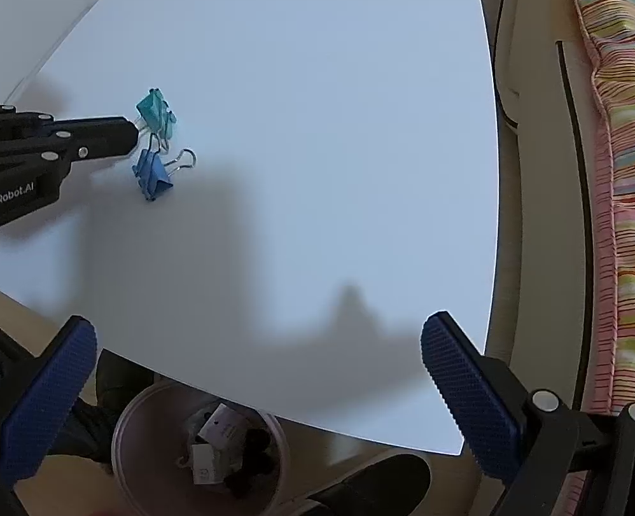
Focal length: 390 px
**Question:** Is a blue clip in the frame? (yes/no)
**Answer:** yes

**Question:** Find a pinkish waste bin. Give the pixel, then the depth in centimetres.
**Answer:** [135, 459], 42.2 cm

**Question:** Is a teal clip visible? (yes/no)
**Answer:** yes

